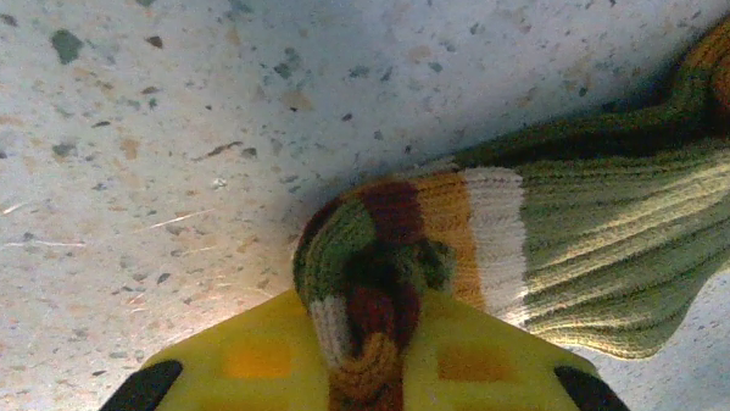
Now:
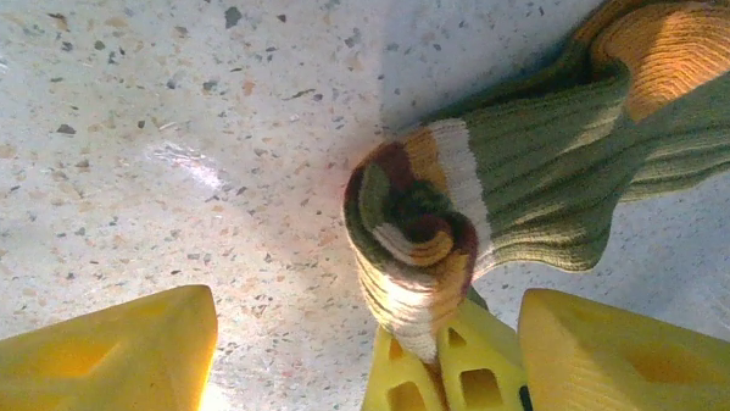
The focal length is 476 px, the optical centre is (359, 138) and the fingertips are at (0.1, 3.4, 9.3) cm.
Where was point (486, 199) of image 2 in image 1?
[529, 279]
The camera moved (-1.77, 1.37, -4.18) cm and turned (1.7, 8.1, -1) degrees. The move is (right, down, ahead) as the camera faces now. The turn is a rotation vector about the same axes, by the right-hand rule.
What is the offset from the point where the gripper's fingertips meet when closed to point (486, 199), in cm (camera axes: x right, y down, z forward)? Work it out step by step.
Match in image 1: (529, 279)
Lens distortion: small
Corrected for the turn = (529, 279) rotated by (-1.7, -8.1, 1) degrees = (455, 291)
Parallax in y = 291 - 199 = 92 px
Pixels from centre = 291 - 138 = 153 px
Depth = (focal length * move down - pixels from centre * move ahead) / parallax = (476 * 1.37 - 153 * (-4.18)) / 92 = (652.12 - (-639.54)) / 92 = 1291.66 / 92 = 14.0 cm
Right of the camera = (x - centre x) * depth / focal length = (486 - 359) * 14.0 / 476 = 3.7 cm
Down from the camera = (y - centre y) * depth / focal length = (199 - 138) * 14.0 / 476 = 1.8 cm
From the fingertips = (right, down, depth) - fingertips = (3.7, 1.8, 14.0) - (0.1, 3.4, 9.3) = (3.6, -1.6, 4.7) cm
Would closing now pinch that exact spot? no
